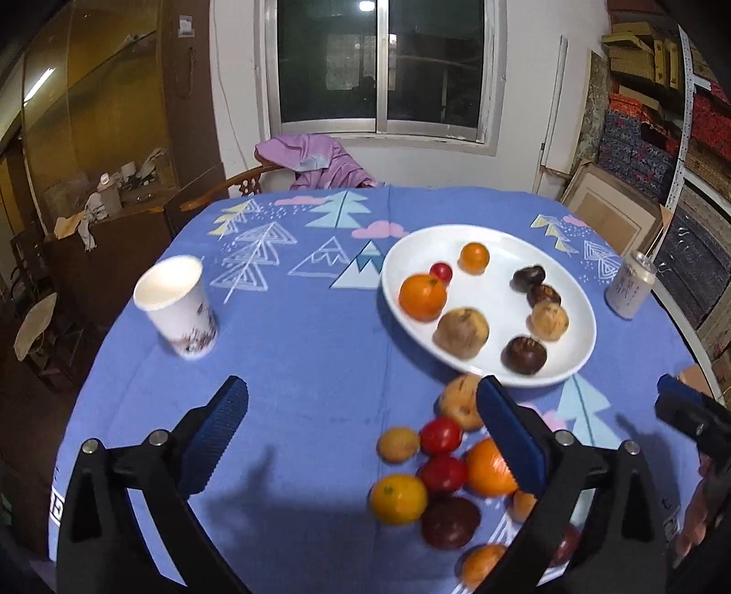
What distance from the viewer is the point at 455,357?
226 mm

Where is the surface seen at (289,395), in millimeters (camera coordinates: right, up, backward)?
(-61, -80, -226)

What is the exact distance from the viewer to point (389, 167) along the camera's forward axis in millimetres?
1269

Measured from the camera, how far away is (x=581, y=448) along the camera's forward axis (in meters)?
0.054

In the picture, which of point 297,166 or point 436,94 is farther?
point 436,94

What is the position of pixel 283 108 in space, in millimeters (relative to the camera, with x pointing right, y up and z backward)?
(-400, 993, -1159)

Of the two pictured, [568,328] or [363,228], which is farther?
[363,228]

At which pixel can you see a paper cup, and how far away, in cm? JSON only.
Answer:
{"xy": [176, 304], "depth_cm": 19.7}

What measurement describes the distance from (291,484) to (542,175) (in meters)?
1.706

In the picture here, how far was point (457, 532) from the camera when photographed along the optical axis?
11.8 centimetres

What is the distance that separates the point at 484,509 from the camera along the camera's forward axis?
0.488ft

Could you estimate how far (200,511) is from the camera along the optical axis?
0.139 metres

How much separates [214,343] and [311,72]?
141.6 centimetres

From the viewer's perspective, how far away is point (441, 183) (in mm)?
1310

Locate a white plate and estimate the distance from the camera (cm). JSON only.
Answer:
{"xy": [580, 329], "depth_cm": 24.6}

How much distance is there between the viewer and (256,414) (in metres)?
0.210

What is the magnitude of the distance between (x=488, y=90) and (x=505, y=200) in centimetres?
104.1

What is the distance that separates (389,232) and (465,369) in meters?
0.269

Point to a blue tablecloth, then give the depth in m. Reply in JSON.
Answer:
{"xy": [292, 366], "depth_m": 0.248}

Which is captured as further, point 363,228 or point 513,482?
point 363,228
